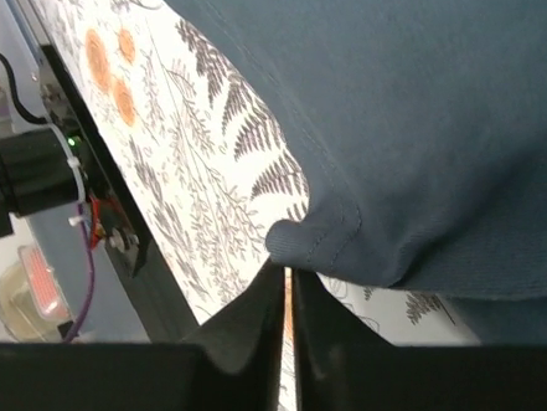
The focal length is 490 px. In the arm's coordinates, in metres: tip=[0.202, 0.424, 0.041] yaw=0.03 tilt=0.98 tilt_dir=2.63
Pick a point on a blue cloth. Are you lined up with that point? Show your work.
Blue cloth: at (466, 61)
Where the gripper would land if lowered straight down: (287, 260)
Gap right in the image: about 0.051 m
Gap up in the image: about 0.066 m
Image right, in the arm's axes = (cos(yaw), sin(yaw)) = (cos(0.03), sin(0.03)) = (1.000, 0.030)
Image up, in the arm's axes = (-sin(yaw), cos(yaw)) = (-0.030, 1.000)
Move = gap right * image right + gap up * image up = 0.051 * (1.000, 0.030) + 0.066 * (-0.030, 1.000) = (0.049, 0.068) m
New position = tip + move = (0.202, 0.424) + (0.049, 0.068) = (0.251, 0.492) m
Distance to move = sqrt(0.049^2 + 0.068^2) = 0.084 m
Lined up (within 0.02 m)? 0.084 >= 0.02, so no
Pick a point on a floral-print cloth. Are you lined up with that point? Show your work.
Floral-print cloth: at (210, 170)
Where the gripper would land if lowered straight down: (287, 260)
Gap right in the image: about -0.088 m
Gap up in the image: about -0.003 m
Image right, in the arm's axes = (cos(yaw), sin(yaw)) = (cos(0.03), sin(0.03)) = (1.000, 0.030)
Image up, in the arm's axes = (-sin(yaw), cos(yaw)) = (-0.030, 1.000)
Move = gap right * image right + gap up * image up = -0.088 * (1.000, 0.030) + (-0.003) * (-0.030, 1.000) = (-0.088, -0.006) m
New position = tip + move = (0.202, 0.424) + (-0.088, -0.006) = (0.114, 0.418) m
Distance to move = sqrt((-0.088)^2 + (-0.006)^2) = 0.088 m
Lined up (within 0.02 m)? 0.088 >= 0.02, so no
